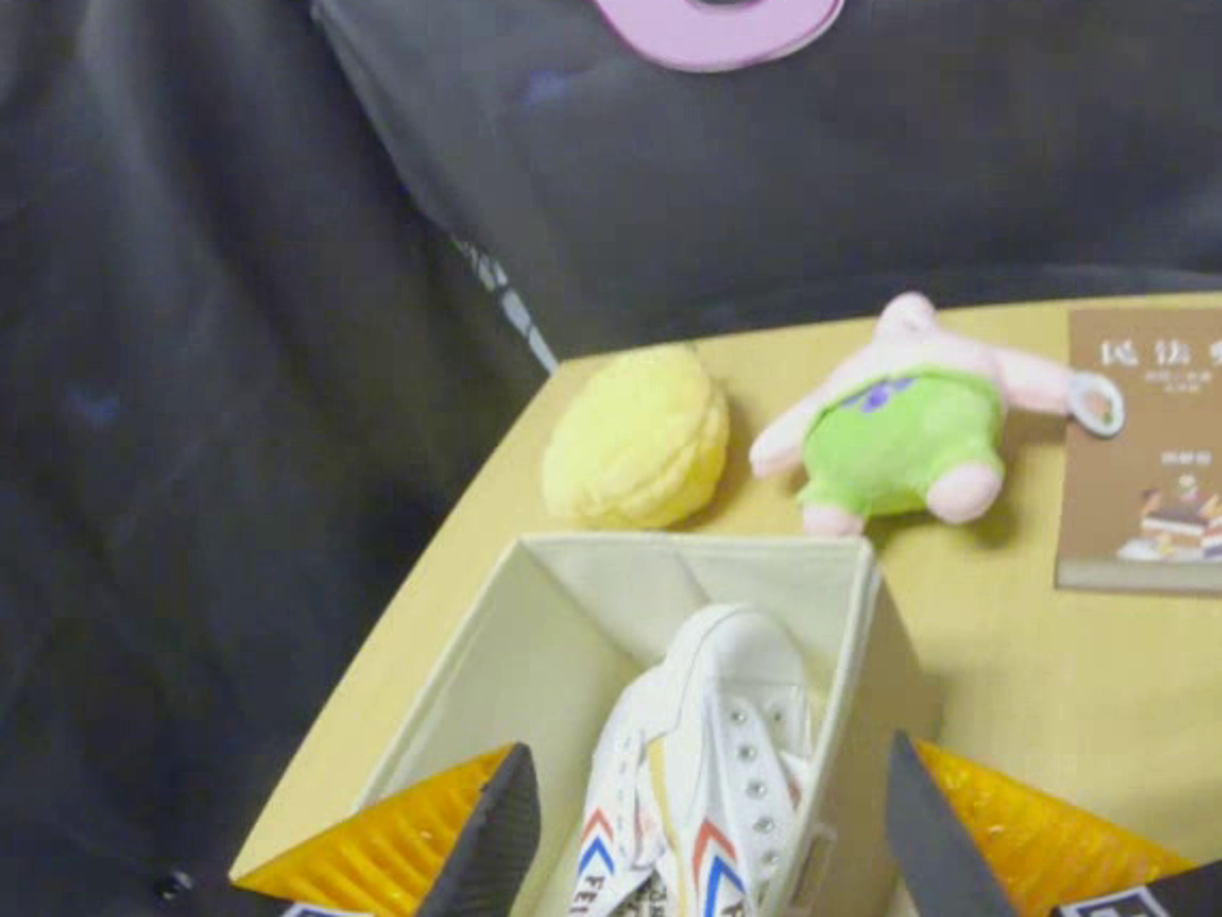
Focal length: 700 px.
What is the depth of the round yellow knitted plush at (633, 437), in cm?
57.8
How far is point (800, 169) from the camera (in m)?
0.691
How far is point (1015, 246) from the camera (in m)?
0.672
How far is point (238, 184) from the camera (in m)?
0.634
